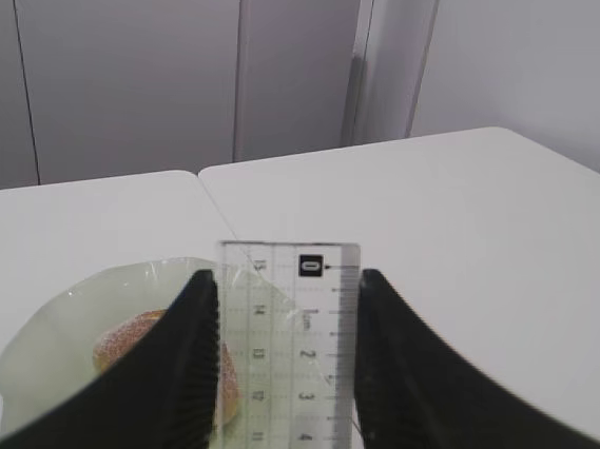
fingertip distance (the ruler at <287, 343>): 14 millimetres
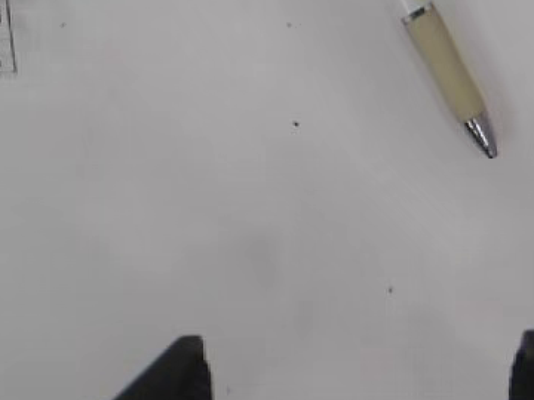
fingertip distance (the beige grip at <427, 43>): 138 millimetres
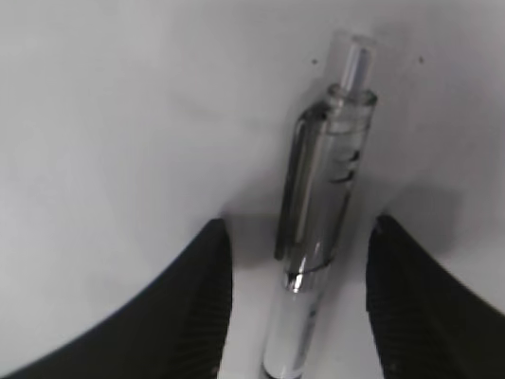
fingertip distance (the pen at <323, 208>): 20 millimetres
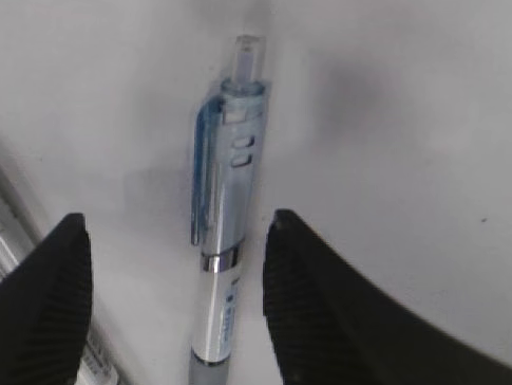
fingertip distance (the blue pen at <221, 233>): 20 millimetres
